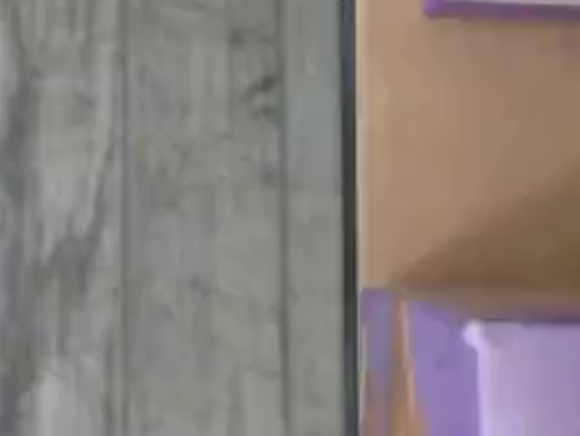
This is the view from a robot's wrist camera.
> How much distance separates the camera from pixel (162, 341)? Answer in cm.
38.7cm
> Say the depth of pixel (380, 127). Answer in cm.
32.6cm
> Which of pixel (5, 371) and pixel (454, 199) is the camera farther from?
Pixel (5, 371)
> Along the viewing direction, how far away is pixel (417, 97)? Answer in cm.
32.7cm
> is the camera less than 20cm away from pixel (526, 280)
No
> How far are pixel (5, 371) and pixel (526, 280) from each other? Answer in cm.
15.4cm
> How far is pixel (223, 362) to pixel (454, 199)? Answer in cm.
9.9cm
